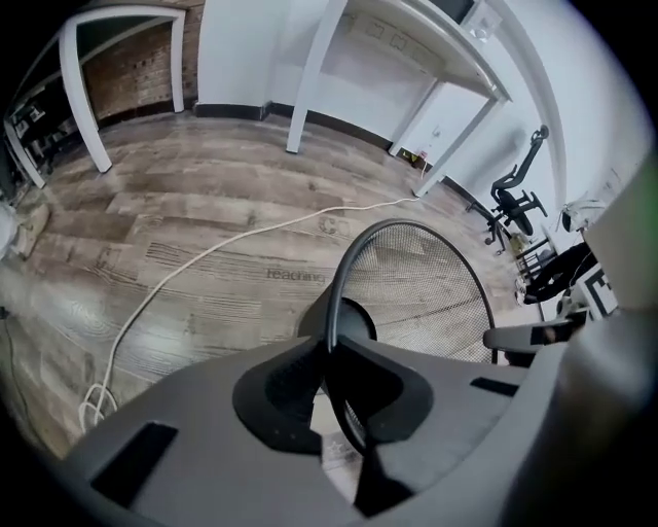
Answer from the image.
Identify the one closer to the camera: the point at (280, 180) or the point at (323, 175). Answer in a sentence.
Answer:
Out of the point at (280, 180) and the point at (323, 175), closest to the camera is the point at (280, 180).
camera to the point at (319, 199) distance pls
[inches] Answer in a sentence.
Answer:
The distance from the camera to the point at (319, 199) is 20.5 inches.
What's the camera's distance to the point at (352, 164)? [inches] Answer in a sentence.
Answer:
The point at (352, 164) has a depth from the camera of 29.0 inches.
Find the distance between the point at (238, 190) and the camera. [inches] Answer in a sentence.
Answer:
The estimated depth of the point at (238, 190) from the camera is 16.7 inches.
Tell me how far into the scene the point at (432, 192) sits, measured from the camera. [inches] Answer in a sentence.
Answer:
Seen from the camera, the point at (432, 192) lies at a depth of 39.4 inches.
Along the viewing direction, how far away is the point at (232, 253)? [inches] Answer in a sentence.
Answer:
In this image, the depth of the point at (232, 253) is roughly 13.4 inches.
